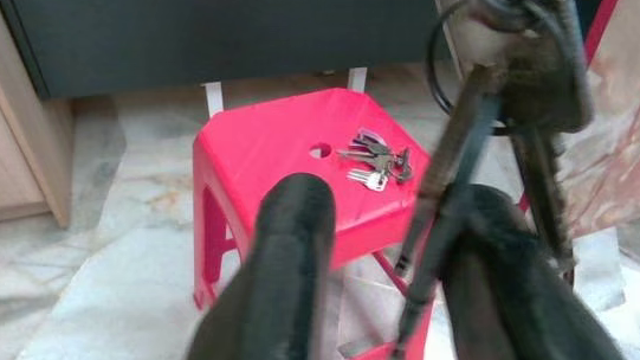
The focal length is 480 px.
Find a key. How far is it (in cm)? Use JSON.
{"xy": [375, 179], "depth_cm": 57.4}
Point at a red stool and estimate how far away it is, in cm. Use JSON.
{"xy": [249, 146], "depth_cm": 60.8}
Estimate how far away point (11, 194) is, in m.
0.940
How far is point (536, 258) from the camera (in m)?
0.077
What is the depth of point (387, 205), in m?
0.548
